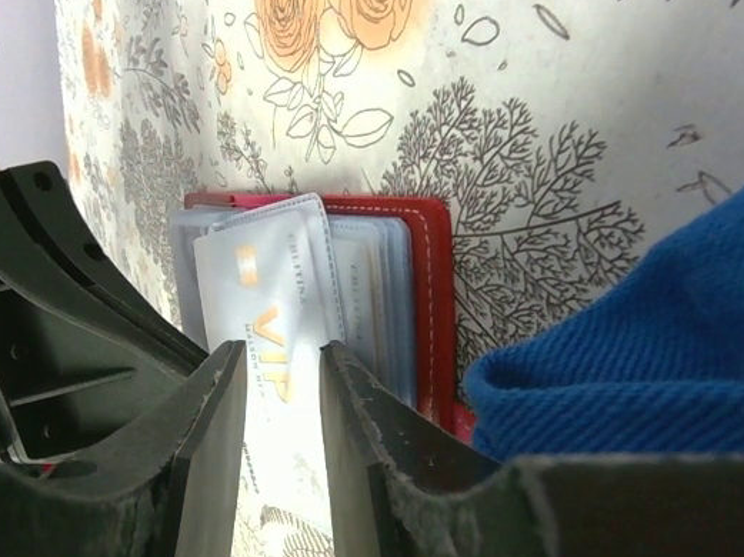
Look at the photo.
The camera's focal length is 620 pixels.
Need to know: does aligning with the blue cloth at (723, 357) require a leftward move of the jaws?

nope

